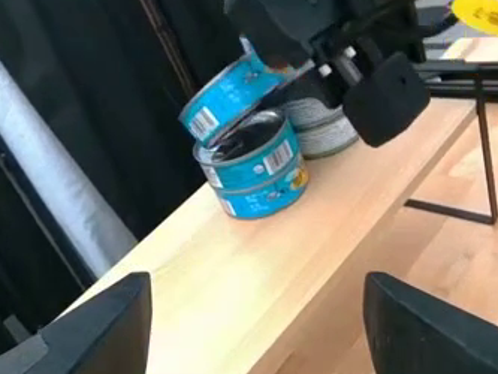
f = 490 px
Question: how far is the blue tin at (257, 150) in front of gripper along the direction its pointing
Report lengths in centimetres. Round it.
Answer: About 28 centimetres, forward only.

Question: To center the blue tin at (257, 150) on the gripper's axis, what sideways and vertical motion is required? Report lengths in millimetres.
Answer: Shift 29 millimetres right and 26 millimetres down.

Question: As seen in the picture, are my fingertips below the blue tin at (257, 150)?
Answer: Yes.

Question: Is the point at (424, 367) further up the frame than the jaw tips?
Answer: No.

